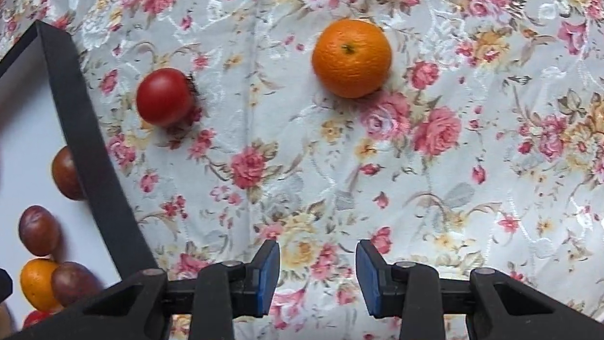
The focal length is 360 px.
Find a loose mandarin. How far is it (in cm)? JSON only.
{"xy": [351, 58], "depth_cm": 16.4}
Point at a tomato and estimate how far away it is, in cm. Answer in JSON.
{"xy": [165, 95], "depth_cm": 18.2}
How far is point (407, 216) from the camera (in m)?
0.189
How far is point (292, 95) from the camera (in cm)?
19.7
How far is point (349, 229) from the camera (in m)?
0.192
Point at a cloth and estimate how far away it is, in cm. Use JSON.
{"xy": [478, 3], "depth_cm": 18.4}
